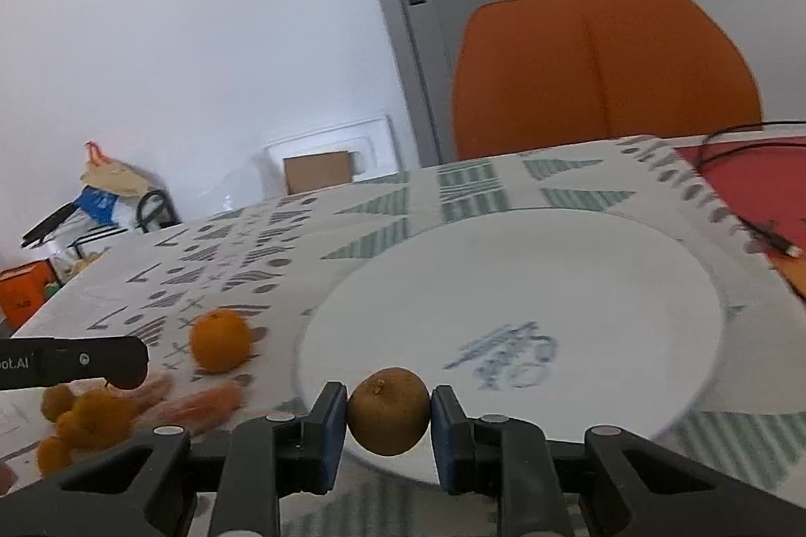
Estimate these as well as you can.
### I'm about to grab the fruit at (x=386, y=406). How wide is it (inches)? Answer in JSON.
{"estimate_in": 0.9}

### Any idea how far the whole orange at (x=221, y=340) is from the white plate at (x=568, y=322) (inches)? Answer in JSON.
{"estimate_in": 8.2}

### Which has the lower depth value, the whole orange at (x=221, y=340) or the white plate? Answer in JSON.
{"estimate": "white plate"}

